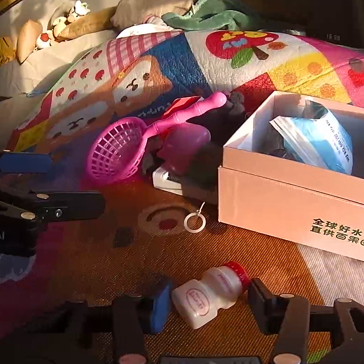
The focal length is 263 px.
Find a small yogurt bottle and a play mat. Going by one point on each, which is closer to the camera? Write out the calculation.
Small yogurt bottle: pixel (212, 296), depth ≈ 14.1 cm
Play mat: pixel (100, 258), depth ≈ 19.1 cm
Depths: 14.1 < 19.1
Closer: small yogurt bottle
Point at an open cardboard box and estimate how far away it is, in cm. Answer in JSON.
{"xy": [340, 215], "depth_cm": 16.5}
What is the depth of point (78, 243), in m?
0.203
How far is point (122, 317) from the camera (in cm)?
7.8
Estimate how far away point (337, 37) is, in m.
0.669
